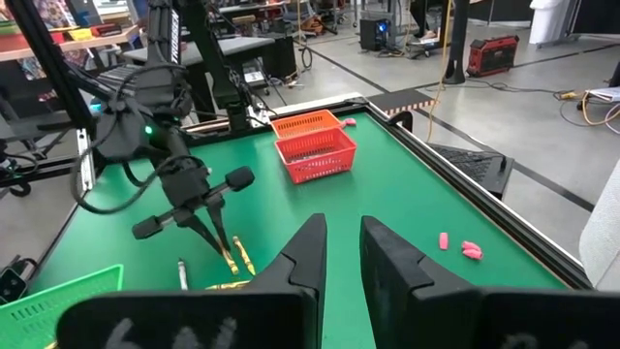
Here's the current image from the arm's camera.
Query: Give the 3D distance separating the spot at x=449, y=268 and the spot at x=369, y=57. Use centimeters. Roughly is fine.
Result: roughly 430 cm
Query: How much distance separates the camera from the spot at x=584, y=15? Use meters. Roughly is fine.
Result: I'd estimate 3.92 m.
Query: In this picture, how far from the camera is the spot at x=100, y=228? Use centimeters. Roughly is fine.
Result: It's about 58 cm away.
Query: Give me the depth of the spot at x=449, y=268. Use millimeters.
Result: Depth: 431 mm.
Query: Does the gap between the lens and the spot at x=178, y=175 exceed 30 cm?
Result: Yes
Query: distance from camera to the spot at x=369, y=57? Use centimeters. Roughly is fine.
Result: Depth: 431 cm.
